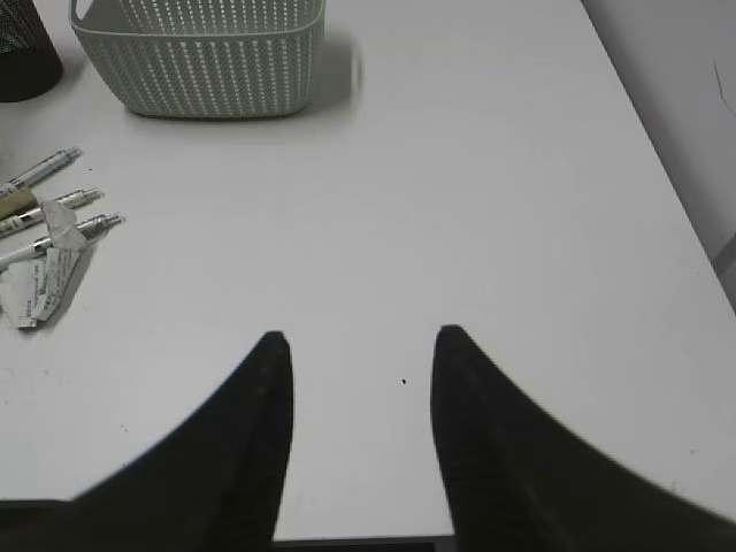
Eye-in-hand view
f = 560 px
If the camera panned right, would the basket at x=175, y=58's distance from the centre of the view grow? Yes
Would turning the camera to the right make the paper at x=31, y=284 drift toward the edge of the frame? Yes
